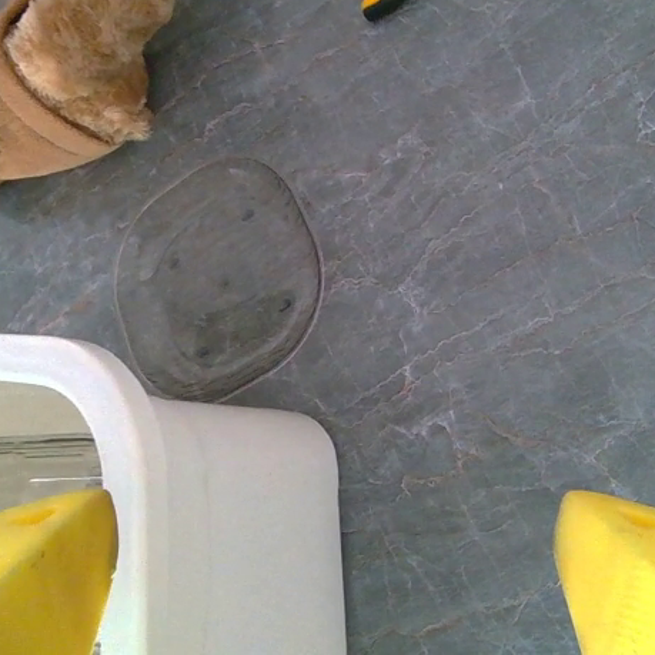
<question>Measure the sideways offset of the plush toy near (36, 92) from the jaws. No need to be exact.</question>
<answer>Just about 7 in to the left.</answer>
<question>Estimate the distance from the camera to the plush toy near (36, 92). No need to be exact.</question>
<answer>It's roughly 13 in from the lens.</answer>
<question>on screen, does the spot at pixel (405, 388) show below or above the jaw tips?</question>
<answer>In the image, the spot at pixel (405, 388) is above the jaw tips.</answer>
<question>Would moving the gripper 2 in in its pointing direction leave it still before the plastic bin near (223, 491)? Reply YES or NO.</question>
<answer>YES</answer>
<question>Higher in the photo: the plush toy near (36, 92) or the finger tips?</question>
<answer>The plush toy near (36, 92) is higher in the photo.</answer>
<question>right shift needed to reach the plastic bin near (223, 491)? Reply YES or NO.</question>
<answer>NO</answer>
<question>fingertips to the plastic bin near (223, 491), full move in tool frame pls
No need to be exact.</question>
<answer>It's 2 in to the left, 3 in down and 3 in forward.</answer>
